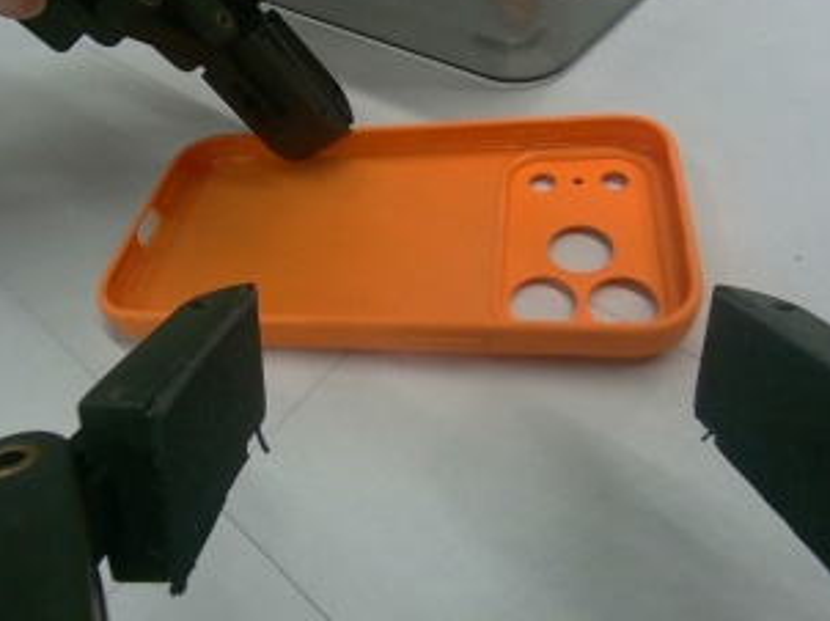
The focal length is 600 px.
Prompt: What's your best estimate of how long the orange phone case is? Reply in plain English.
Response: Lengthwise, the orange phone case comes in at around 6.1 in.

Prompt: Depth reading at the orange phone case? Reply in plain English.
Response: The camera is separated from the orange phone case by 6.6 in.

